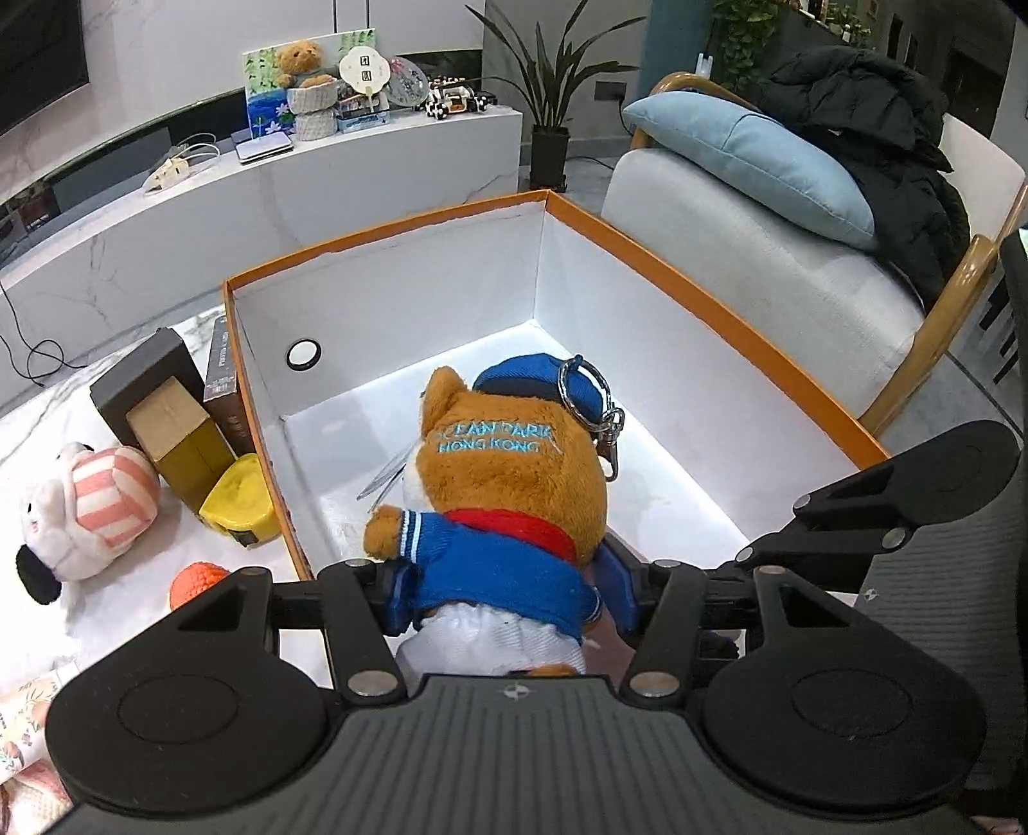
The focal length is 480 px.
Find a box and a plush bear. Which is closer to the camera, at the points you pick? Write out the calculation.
Box: pixel (173, 427), depth ≈ 21.6 cm
Plush bear: pixel (501, 526), depth ≈ 11.3 cm
Compare the depths: 11.3 < 21.6
Answer: plush bear
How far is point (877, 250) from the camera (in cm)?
46.3
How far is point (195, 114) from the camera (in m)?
0.911
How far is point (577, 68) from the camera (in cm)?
128.4
